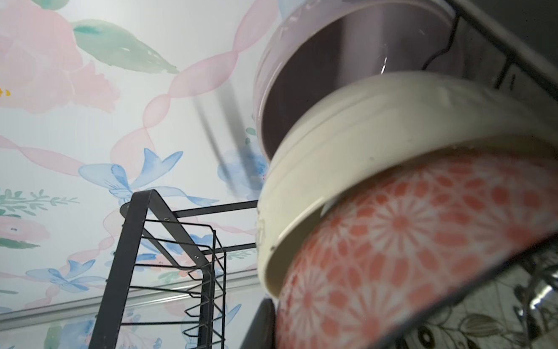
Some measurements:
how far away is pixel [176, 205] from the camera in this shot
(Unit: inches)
19.7 in

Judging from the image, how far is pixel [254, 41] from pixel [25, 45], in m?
0.209 m

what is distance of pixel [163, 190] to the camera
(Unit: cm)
46.6 cm

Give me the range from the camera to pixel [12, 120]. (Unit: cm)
34.0 cm

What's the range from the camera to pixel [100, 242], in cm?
58.1 cm

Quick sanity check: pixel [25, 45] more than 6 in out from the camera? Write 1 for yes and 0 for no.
1

